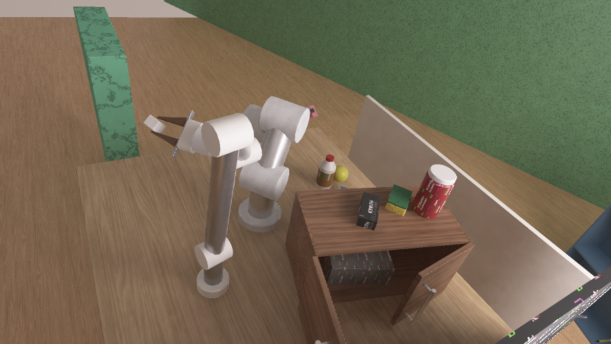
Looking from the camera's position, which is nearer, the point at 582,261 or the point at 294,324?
the point at 294,324

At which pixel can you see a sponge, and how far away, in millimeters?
(398, 200), 1038 millimeters

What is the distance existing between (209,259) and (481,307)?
818 millimetres

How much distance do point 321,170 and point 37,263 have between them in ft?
5.033

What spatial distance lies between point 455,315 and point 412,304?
0.606ft

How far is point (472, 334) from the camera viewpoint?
104.3 centimetres

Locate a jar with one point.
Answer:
(434, 191)

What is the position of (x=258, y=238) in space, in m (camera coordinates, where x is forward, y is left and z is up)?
(1.182, 0.148, -0.211)

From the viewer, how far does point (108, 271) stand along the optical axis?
1.005 meters

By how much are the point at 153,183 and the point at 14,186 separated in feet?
4.891

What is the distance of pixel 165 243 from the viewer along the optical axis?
1109 millimetres

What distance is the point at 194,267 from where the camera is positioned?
41.80 inches

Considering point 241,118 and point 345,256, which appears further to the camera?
point 345,256

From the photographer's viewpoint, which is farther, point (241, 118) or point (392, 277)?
point (392, 277)

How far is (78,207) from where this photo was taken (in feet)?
7.077

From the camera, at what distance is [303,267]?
3.241 ft

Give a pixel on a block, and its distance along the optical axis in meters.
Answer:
(154, 124), 0.932 meters

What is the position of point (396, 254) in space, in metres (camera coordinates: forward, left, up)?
(1.218, -0.298, -0.269)

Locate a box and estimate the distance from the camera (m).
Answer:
[368, 211], 0.980 m

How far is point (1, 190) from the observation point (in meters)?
2.157

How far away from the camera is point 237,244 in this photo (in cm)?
114.9
